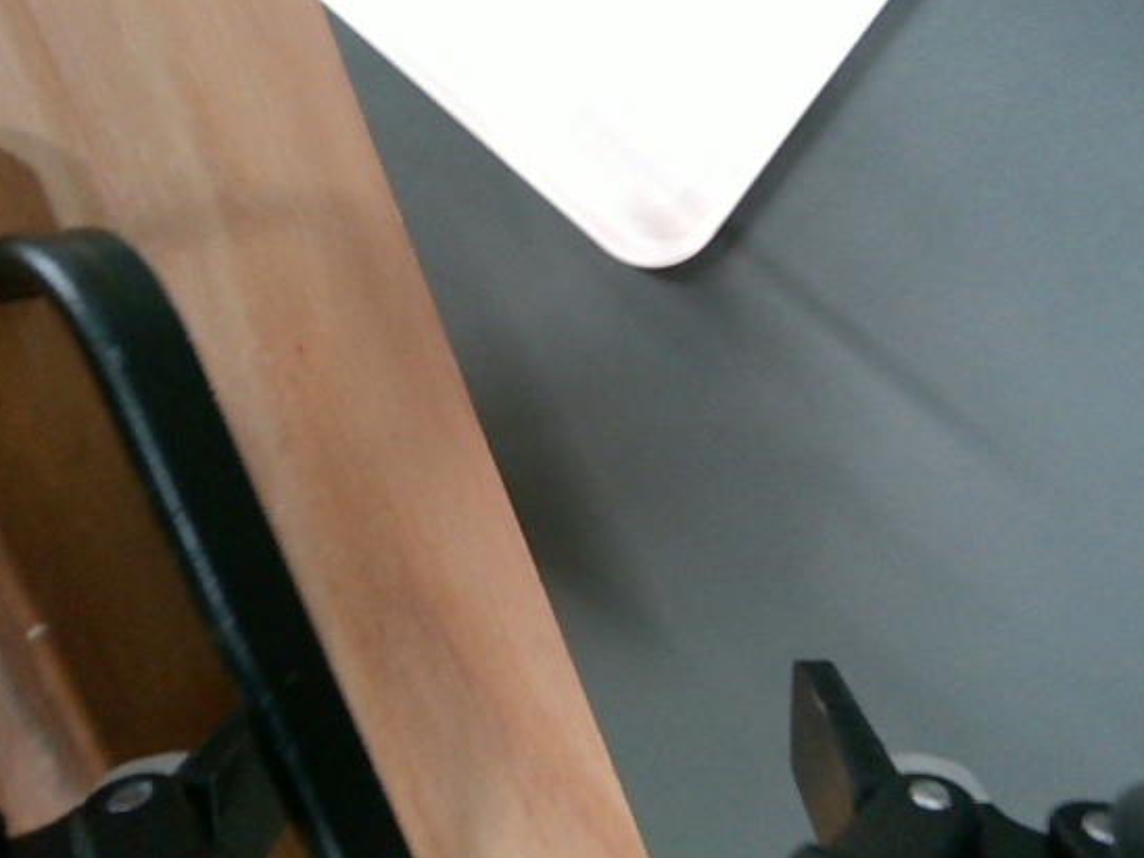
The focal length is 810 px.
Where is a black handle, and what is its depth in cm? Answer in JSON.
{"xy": [188, 504], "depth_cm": 11.2}
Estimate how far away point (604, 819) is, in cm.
21.0
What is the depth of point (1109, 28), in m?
0.264
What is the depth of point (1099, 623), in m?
0.323
